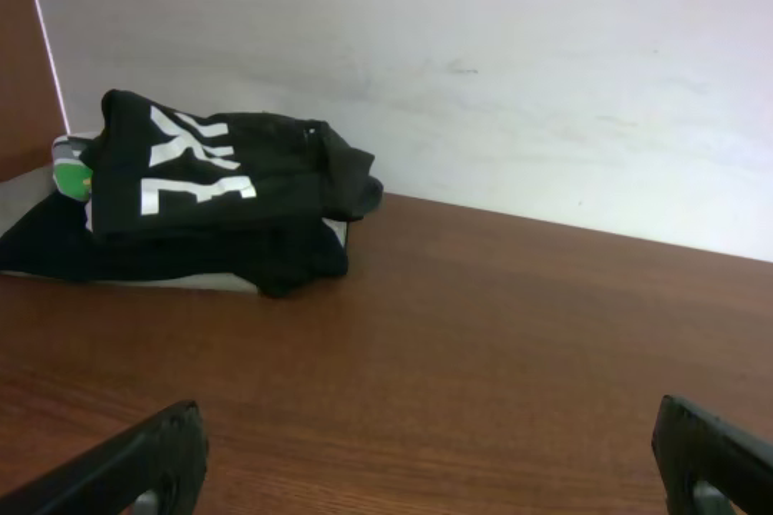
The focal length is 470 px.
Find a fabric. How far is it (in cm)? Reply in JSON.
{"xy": [234, 170], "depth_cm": 40.4}
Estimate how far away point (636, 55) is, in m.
0.520
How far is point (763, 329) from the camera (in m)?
0.473
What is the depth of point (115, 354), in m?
0.313
